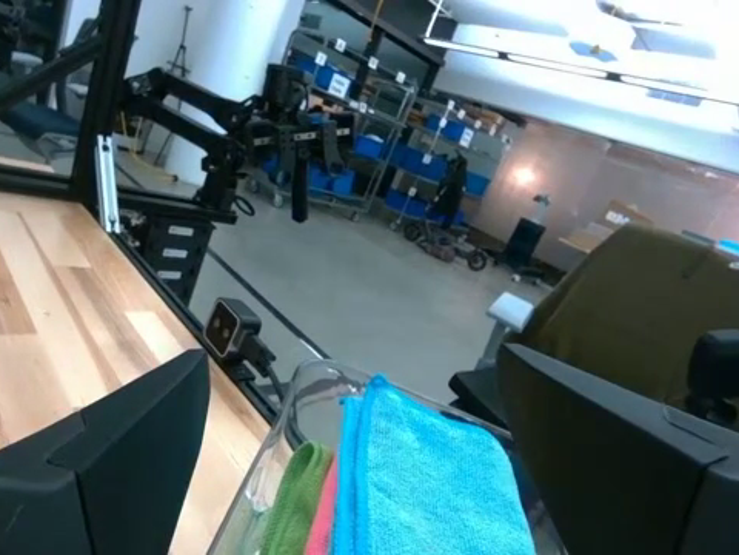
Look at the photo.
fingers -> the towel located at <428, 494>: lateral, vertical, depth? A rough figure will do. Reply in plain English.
5 cm right, 12 cm down and 9 cm forward, relative to the hand.
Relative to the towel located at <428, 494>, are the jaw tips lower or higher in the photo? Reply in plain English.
In the photo, the jaw tips appear higher than the towel located at <428, 494>.
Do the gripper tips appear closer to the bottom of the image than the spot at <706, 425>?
No.
